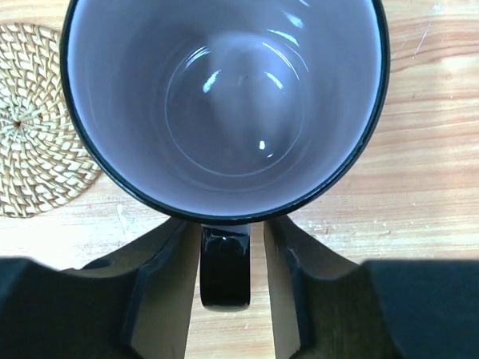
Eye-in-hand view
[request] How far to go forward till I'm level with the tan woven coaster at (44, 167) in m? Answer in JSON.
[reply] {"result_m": 0.030}
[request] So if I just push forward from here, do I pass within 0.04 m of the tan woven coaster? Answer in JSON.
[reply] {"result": false}
